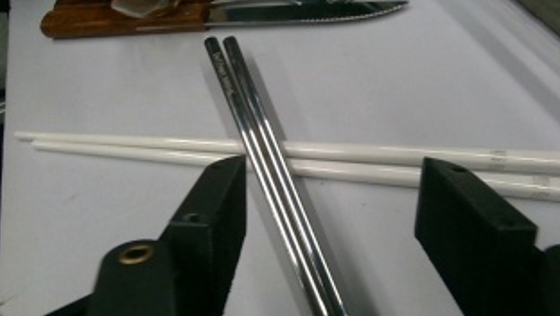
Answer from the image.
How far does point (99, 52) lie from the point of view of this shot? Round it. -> 22cm
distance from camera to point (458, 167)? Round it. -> 9cm
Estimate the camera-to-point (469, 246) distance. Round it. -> 8cm
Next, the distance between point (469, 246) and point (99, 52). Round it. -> 22cm
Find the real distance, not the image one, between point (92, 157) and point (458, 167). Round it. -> 16cm
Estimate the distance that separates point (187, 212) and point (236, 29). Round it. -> 16cm
